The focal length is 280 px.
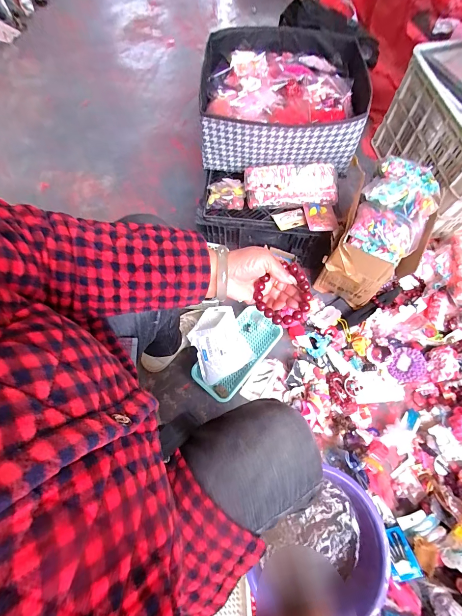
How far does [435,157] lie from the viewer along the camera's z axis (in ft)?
2.744

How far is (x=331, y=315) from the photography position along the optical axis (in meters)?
0.826

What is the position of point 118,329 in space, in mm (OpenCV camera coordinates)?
(-162, 31, 408)

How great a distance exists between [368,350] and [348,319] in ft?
0.349

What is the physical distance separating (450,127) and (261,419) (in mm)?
952

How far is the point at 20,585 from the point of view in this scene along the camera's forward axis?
0.418 feet

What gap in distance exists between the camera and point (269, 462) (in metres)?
0.295

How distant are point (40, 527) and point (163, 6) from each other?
6.987ft

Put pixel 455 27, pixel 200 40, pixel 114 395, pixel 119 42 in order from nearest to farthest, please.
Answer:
pixel 114 395
pixel 455 27
pixel 200 40
pixel 119 42

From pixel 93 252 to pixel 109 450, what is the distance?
0.673ft

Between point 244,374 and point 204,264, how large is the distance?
50.3cm

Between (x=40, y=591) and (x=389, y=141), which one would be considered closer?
(x=40, y=591)

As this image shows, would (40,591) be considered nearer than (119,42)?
Yes

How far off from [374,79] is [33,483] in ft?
5.388

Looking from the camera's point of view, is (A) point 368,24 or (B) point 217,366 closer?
(B) point 217,366

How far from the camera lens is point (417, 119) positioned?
891 mm

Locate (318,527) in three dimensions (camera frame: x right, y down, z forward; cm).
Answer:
(19.8, 49.7, 62.0)

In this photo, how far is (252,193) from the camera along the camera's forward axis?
0.726 metres

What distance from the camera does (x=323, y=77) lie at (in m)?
0.723

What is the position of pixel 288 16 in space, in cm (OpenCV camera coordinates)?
(21.9, -109.4, 108.6)

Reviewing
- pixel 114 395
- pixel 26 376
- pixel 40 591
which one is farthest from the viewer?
pixel 114 395

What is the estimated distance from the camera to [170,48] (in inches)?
50.02

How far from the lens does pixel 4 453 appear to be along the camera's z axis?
14.2 cm
